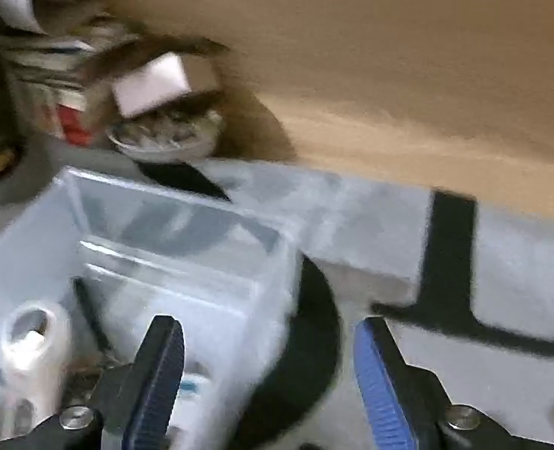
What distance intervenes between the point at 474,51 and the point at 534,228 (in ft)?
0.505

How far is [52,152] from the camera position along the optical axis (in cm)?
39.2

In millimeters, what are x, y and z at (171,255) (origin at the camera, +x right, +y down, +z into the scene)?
(-70, 20, 303)

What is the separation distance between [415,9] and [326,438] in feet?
1.055

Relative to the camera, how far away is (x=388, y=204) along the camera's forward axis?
1.239 feet

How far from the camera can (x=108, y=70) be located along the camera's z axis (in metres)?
0.383

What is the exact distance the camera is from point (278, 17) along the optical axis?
14.99 inches

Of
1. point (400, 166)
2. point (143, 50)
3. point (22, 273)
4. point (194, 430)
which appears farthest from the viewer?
point (400, 166)

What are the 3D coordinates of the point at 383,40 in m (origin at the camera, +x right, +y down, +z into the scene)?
(0.090, -0.155, 0.364)

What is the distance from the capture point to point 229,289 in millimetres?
300

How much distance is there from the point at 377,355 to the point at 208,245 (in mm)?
195

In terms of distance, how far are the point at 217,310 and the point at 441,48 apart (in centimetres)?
27.4

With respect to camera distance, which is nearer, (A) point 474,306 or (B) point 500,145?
(A) point 474,306

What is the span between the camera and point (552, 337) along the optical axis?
27.4 centimetres

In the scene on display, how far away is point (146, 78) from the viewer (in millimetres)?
376

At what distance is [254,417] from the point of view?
0.240 m

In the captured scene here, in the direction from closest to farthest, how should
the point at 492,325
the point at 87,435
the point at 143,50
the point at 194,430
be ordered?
1. the point at 87,435
2. the point at 194,430
3. the point at 492,325
4. the point at 143,50

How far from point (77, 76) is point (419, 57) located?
11.41 inches

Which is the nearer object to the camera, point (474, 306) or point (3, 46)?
point (474, 306)

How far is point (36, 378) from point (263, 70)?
0.325 m

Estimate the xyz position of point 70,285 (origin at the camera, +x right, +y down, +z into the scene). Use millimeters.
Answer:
(-146, 43, 305)

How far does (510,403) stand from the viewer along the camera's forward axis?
0.240 meters

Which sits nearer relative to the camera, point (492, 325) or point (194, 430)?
point (194, 430)
